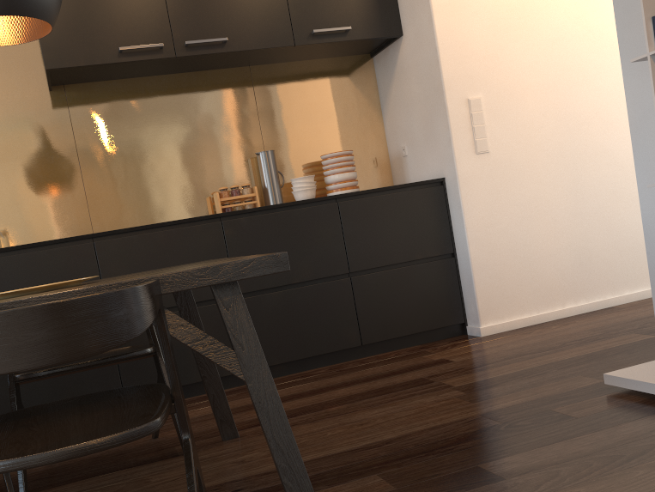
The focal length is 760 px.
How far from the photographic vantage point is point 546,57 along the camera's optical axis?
429 cm

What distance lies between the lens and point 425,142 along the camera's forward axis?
4.39 meters

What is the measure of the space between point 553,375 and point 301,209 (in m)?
1.60

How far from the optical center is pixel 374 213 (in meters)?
4.10

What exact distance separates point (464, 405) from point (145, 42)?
8.21 feet

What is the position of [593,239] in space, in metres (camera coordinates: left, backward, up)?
(-1.52, -4.35, 0.04)

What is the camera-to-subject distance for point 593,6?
4.40 m

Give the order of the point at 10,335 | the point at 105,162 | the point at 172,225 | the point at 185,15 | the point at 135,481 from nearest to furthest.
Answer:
the point at 10,335
the point at 135,481
the point at 172,225
the point at 185,15
the point at 105,162

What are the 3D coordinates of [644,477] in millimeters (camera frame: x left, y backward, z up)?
(-760, -1787, -555)

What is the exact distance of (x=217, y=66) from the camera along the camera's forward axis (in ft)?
14.8

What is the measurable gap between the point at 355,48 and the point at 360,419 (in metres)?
2.62

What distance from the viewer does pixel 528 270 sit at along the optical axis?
4.22 meters

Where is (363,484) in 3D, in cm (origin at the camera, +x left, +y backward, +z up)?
(-10, -207, -66)

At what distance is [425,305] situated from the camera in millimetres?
4172

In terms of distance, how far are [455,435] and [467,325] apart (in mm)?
1910

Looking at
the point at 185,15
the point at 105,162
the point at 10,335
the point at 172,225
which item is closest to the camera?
the point at 10,335

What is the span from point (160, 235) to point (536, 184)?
2.06 meters

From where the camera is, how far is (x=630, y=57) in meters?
2.77

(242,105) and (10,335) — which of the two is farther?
(242,105)

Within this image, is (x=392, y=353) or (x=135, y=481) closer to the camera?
(x=135, y=481)

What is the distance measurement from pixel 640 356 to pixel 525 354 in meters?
0.56

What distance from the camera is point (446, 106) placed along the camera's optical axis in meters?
4.09
